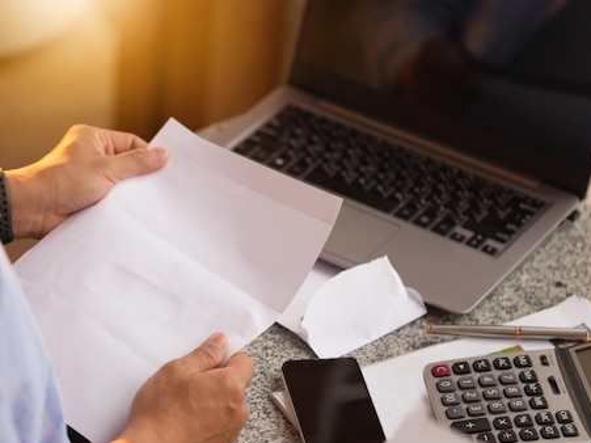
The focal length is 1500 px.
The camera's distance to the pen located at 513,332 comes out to 1.26 m.
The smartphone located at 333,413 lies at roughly 1.18 m from the camera.
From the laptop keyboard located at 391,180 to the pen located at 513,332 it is 0.24 m.
